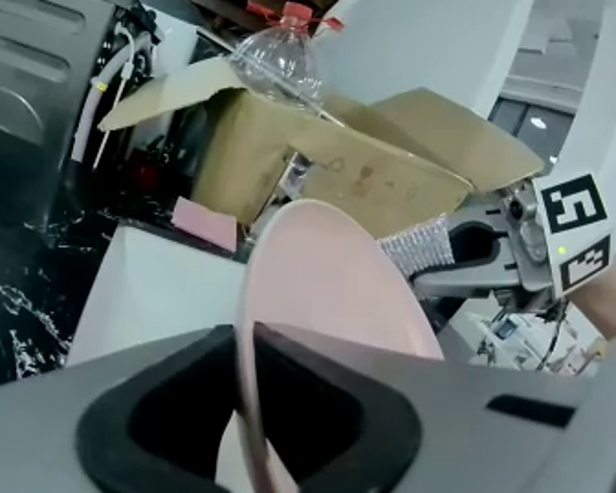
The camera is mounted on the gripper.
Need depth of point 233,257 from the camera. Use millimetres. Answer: 409 millimetres
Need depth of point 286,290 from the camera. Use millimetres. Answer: 161 millimetres
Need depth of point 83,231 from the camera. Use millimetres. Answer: 239 millimetres
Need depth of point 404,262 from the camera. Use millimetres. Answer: 281 millimetres
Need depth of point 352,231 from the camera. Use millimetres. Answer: 235 millimetres
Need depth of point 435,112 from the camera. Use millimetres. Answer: 859 millimetres
